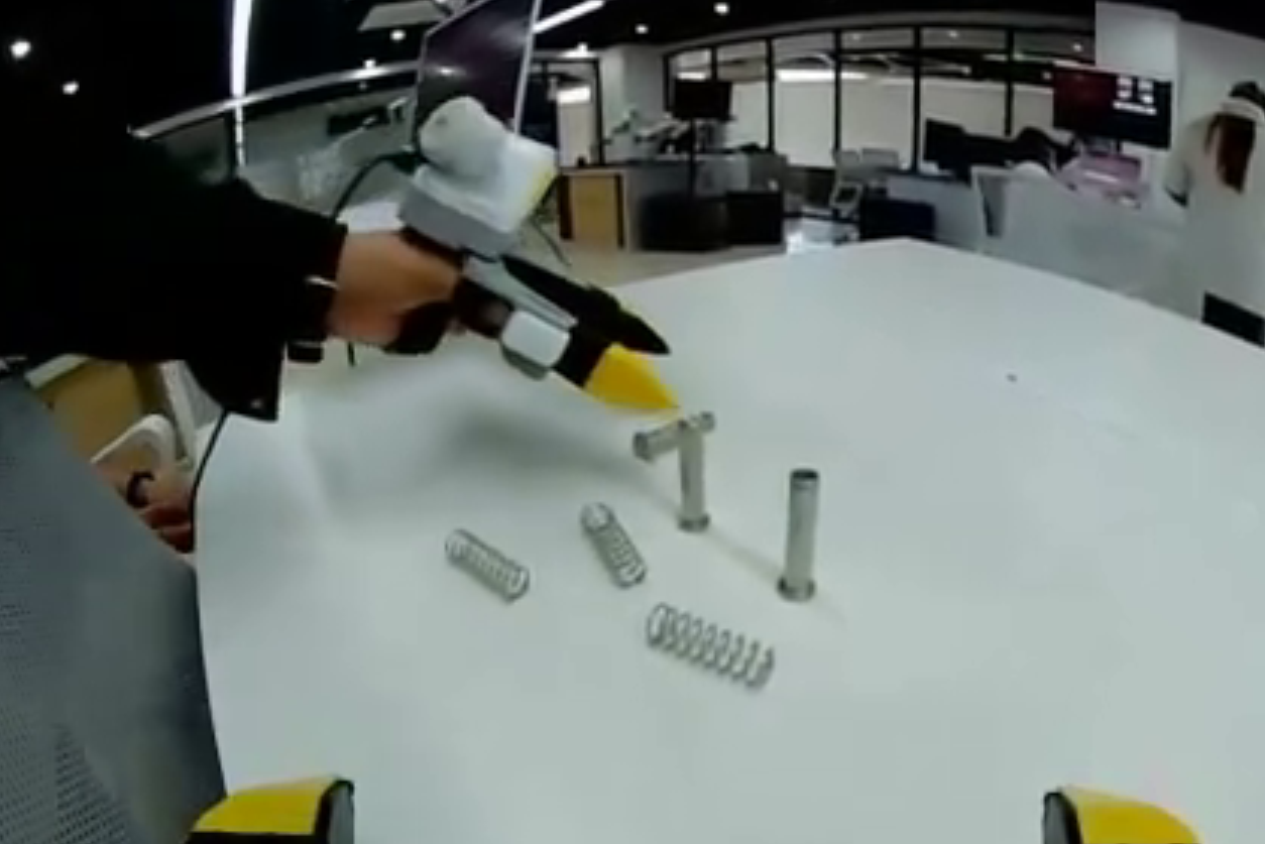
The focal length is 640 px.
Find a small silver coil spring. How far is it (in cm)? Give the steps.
Pixel: (676, 633)
Edges: (650, 621), (770, 671)
Apparent span = √((770 - 650)² + (671 - 621)²) = 130 px
Physical span ≈ 5.3 cm
Distance = focal length × physical span / apparent span = 640 × 5.3 / 130 = 26.1 cm
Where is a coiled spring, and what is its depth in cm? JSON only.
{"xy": [467, 552], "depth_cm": 30.6}
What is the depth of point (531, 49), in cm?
48.2
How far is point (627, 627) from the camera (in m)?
0.264
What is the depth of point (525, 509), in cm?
34.5
